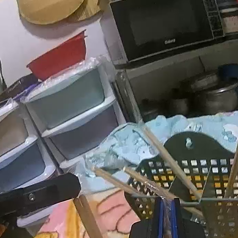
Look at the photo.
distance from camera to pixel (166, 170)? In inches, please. 12.9in
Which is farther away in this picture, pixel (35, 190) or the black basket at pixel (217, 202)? The black basket at pixel (217, 202)
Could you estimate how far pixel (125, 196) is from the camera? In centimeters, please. 29.5cm
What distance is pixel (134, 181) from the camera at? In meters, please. 0.314m
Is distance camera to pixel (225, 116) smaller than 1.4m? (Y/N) Y
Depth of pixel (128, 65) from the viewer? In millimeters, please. 877mm
